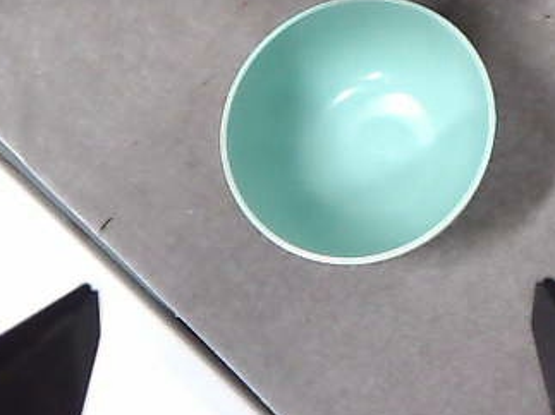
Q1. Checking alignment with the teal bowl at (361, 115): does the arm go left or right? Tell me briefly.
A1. It's right for the teal bowl at (361, 115).

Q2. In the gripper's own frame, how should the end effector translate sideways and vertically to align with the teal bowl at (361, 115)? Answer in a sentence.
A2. Move the gripper 22 mm to the right and 63 mm down.

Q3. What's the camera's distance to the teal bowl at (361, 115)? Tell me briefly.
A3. Depth: 380 mm.

